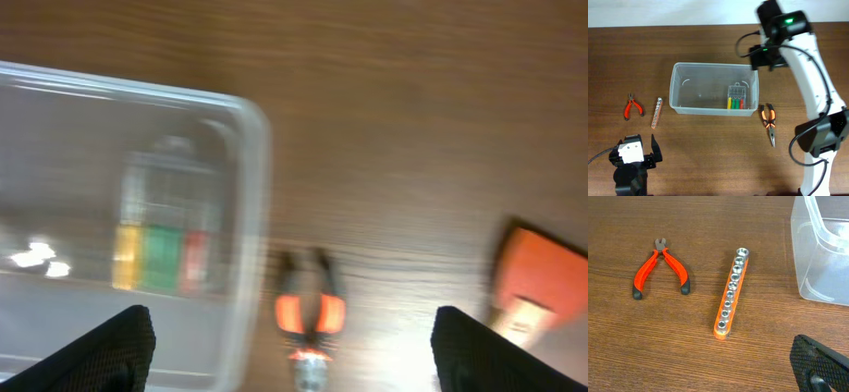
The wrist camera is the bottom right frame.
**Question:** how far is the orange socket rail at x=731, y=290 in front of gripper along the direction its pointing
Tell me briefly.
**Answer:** 14.8 cm or so.

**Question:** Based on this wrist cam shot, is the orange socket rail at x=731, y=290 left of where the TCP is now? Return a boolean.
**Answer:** False

